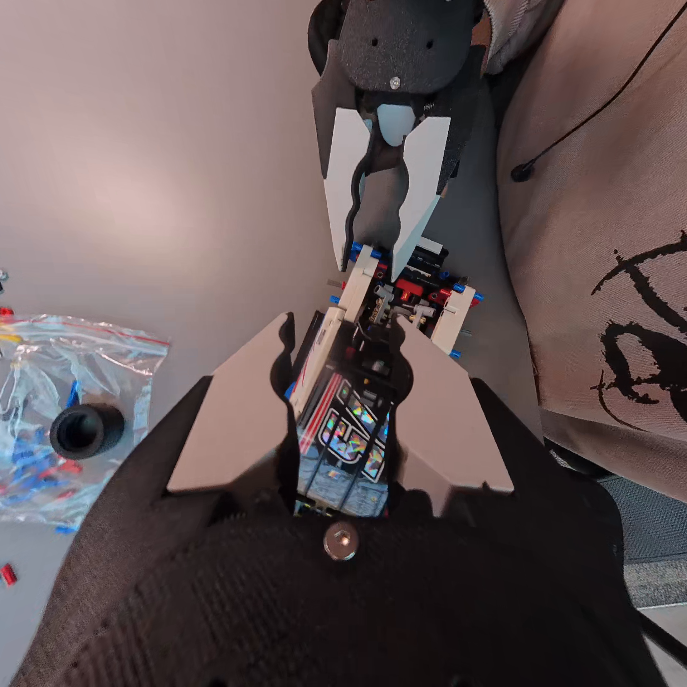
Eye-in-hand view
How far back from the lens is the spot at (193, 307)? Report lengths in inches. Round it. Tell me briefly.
The spot at (193, 307) appears at a camera distance of 10 inches.

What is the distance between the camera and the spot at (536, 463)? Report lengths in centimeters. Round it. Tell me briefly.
From the lens, the spot at (536, 463) is about 7 centimeters away.

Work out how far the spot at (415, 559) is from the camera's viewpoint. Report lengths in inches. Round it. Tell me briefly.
From where the picture was taken, the spot at (415, 559) is about 2 inches away.

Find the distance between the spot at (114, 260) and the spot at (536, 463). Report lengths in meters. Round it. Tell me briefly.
The spot at (114, 260) and the spot at (536, 463) are 0.34 meters apart.

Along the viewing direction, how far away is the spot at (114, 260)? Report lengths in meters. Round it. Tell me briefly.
The distance from the camera to the spot at (114, 260) is 0.26 meters.

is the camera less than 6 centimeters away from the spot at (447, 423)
no

